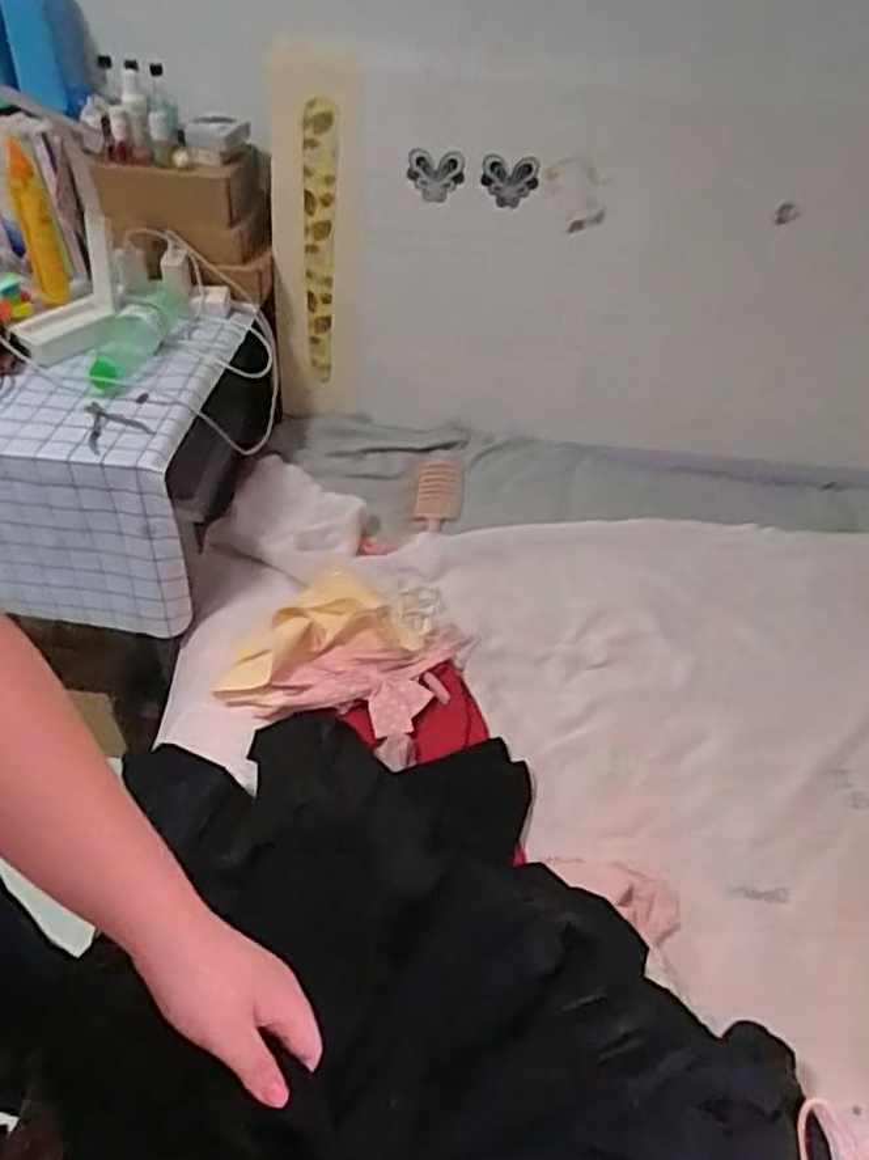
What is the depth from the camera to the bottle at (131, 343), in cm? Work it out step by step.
Edge pixels: (175, 288), (93, 385)
Real size across the view ≈ 17.0 cm
Apparent size = sqrt((175 - 93)^2 + (385 - 288)^2) = 127 px
Focal length ≈ 810 px
Distance = focal length * real size / apparent size = 810 * 17.0 / 127 = 108.4 cm
